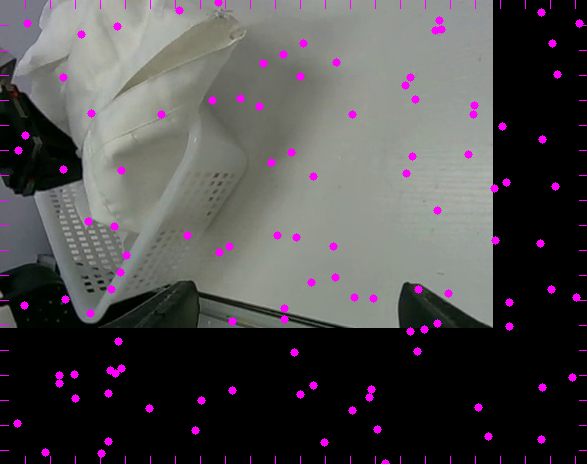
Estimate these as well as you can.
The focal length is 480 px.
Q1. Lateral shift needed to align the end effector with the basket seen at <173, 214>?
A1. 11.1 centimetres left

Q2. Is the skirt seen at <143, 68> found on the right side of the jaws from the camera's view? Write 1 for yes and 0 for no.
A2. 0

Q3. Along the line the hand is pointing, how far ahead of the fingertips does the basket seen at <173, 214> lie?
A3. about 20.7 centimetres

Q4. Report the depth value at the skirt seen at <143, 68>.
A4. about 40.6 centimetres

